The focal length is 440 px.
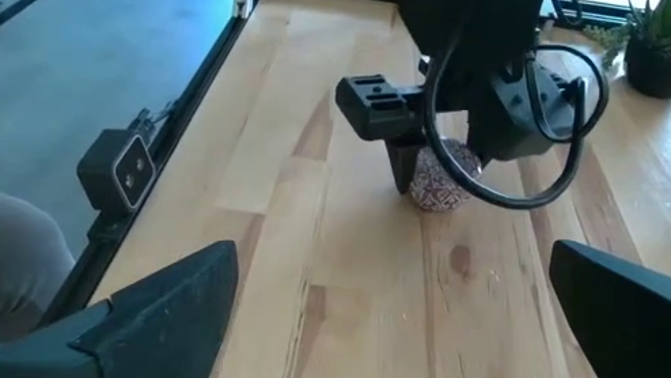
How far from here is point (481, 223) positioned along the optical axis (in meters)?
0.36

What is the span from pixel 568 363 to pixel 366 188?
0.657 feet

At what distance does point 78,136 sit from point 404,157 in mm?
1657

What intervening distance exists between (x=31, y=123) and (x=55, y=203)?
1.489 feet

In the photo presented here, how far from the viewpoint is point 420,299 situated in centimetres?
31.3

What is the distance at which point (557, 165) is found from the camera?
0.42 m

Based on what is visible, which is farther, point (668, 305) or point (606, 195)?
point (606, 195)

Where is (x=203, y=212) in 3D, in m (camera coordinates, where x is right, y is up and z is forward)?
(-0.103, -0.019, 0.354)

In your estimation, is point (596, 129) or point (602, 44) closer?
point (596, 129)

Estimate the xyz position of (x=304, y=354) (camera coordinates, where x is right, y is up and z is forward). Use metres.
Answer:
(-0.019, -0.105, 0.282)

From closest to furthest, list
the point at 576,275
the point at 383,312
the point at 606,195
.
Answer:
the point at 576,275, the point at 383,312, the point at 606,195

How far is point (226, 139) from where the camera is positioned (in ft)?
1.36

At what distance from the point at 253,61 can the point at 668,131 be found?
48.0 cm

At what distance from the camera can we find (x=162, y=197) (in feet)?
1.18

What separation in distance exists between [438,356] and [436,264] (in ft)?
0.24

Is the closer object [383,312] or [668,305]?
[668,305]

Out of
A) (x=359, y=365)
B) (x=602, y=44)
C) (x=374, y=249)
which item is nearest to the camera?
(x=359, y=365)

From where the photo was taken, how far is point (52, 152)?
1.59 m

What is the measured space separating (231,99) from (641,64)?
484mm

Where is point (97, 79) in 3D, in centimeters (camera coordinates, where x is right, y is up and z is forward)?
(-99.6, 45.9, 188.9)

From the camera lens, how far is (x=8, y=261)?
630mm

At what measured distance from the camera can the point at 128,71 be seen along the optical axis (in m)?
1.95

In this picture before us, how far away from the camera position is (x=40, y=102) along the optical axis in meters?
1.77
